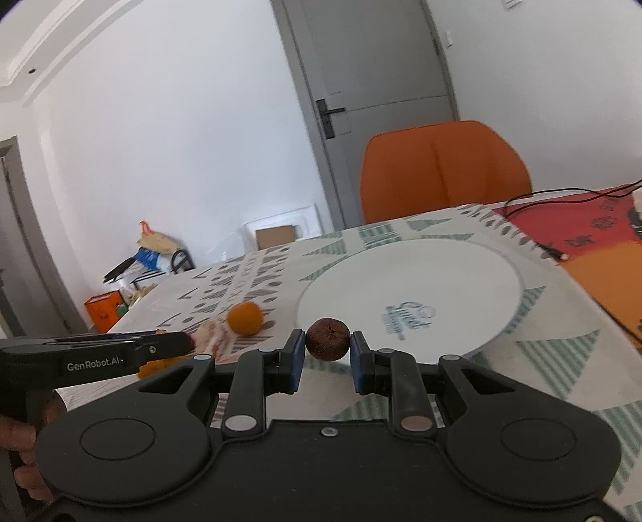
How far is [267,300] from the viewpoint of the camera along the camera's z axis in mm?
375

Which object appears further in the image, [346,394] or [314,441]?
[346,394]

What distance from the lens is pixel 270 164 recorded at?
1.651 meters

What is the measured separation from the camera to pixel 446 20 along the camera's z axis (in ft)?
3.555

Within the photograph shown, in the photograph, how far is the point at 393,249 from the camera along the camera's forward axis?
13.52 inches

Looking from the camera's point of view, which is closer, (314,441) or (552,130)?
(314,441)

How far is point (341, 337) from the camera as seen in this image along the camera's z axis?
128 millimetres

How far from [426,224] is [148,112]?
1917 millimetres

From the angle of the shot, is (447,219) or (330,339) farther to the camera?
(447,219)

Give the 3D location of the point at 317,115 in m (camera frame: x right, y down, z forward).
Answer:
(-0.070, -0.837, 1.523)

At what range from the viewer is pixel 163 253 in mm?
1718

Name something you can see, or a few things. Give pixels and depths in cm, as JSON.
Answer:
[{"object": "dark brown round fruit", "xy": [327, 339], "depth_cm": 12.7}]

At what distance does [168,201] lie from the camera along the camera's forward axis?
1.749 metres

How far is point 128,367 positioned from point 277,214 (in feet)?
5.553

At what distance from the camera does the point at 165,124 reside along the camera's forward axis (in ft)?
5.039

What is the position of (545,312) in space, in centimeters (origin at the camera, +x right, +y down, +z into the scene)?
(19.4, 4.2, 21.7)

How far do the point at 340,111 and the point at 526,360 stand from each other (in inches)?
63.90

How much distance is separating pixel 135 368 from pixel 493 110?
149.1 cm
